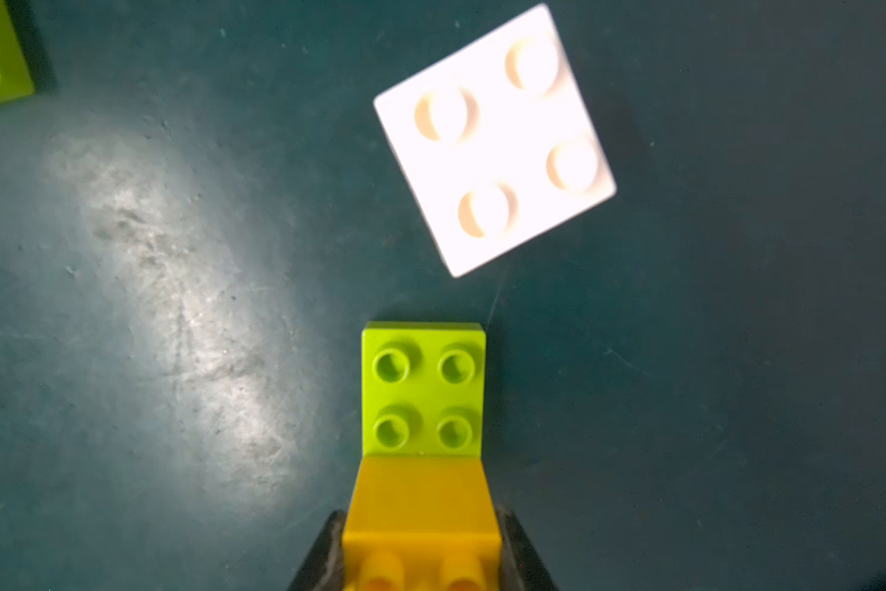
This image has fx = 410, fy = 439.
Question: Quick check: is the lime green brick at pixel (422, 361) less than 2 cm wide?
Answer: No.

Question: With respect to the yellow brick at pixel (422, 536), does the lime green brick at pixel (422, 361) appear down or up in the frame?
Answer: up

